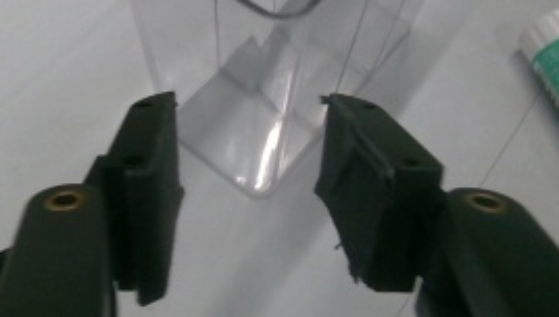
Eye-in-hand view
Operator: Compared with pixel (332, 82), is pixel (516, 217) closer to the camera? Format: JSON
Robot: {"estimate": true}
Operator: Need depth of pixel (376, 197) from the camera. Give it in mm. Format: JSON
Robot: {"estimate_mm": 89}
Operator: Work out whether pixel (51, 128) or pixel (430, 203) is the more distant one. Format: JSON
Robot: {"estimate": "pixel (51, 128)"}
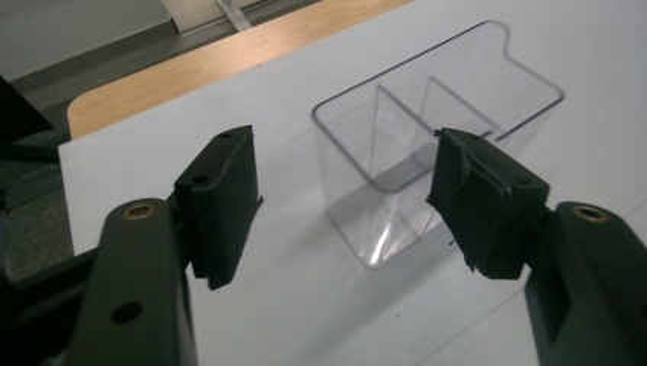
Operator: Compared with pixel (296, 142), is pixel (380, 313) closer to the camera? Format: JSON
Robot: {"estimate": true}
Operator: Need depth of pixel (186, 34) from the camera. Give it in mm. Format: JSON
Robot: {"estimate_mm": 1460}
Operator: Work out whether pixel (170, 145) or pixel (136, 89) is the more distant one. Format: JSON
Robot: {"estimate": "pixel (136, 89)"}
